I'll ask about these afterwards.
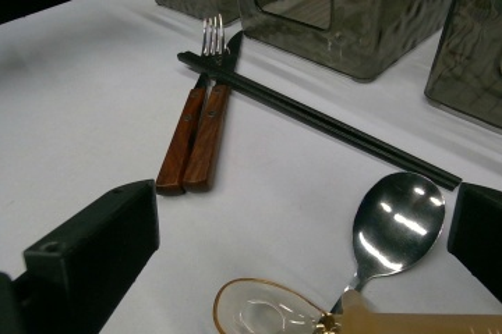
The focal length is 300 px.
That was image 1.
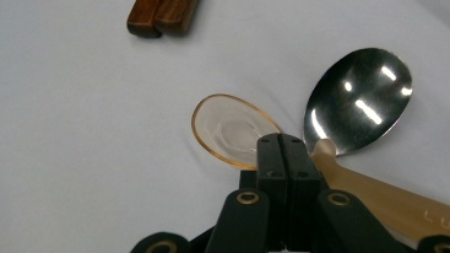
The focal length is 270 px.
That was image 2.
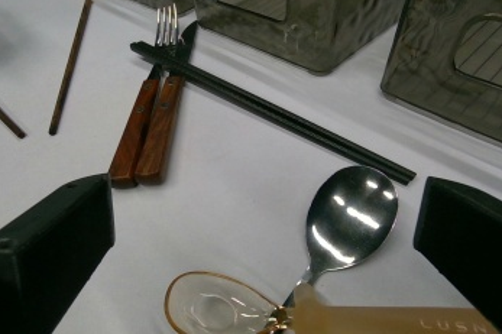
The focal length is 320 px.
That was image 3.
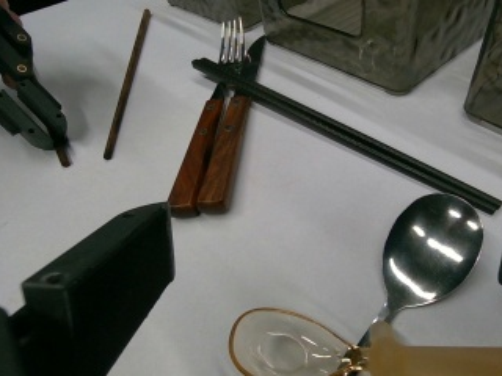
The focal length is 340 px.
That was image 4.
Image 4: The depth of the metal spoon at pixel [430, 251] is 14 centimetres.
